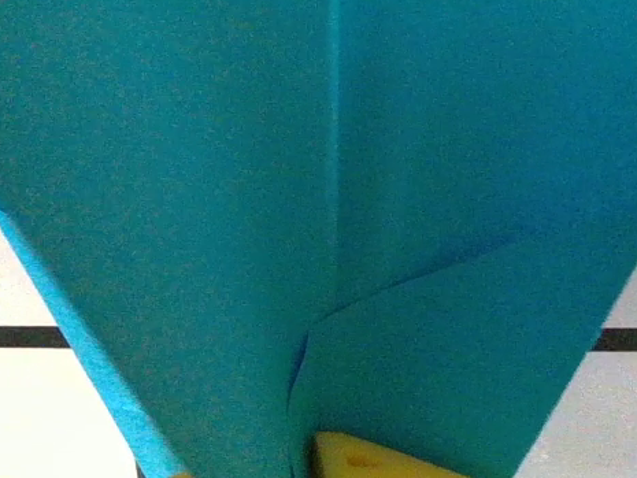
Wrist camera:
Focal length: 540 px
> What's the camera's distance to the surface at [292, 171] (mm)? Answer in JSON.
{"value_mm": 72}
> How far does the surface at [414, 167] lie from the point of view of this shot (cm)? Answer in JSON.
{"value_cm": 7.4}
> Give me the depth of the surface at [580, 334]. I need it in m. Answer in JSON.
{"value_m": 0.083}
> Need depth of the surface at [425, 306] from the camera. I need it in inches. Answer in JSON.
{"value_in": 3.1}
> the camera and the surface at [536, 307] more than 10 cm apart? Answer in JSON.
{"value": false}
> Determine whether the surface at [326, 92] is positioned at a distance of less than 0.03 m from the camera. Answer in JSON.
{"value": false}
